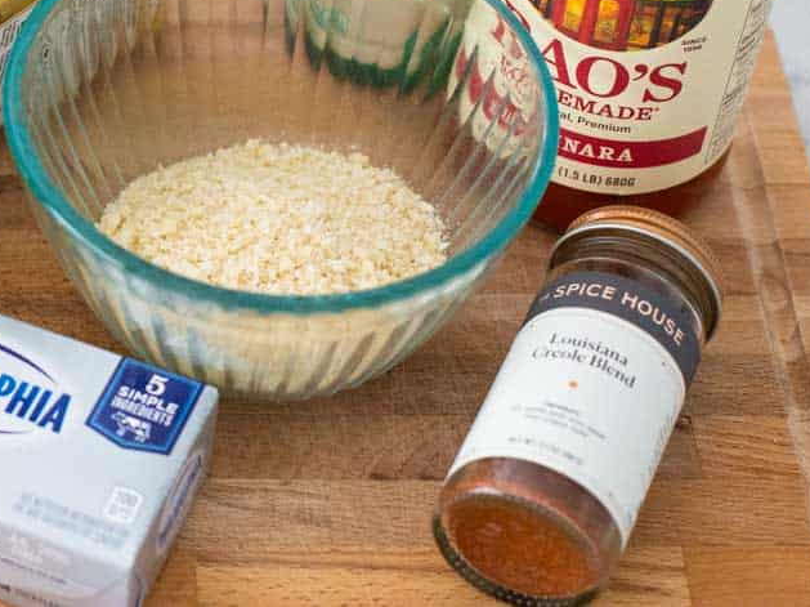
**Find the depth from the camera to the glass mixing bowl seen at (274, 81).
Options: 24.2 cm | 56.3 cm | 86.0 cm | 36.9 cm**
86.0 cm

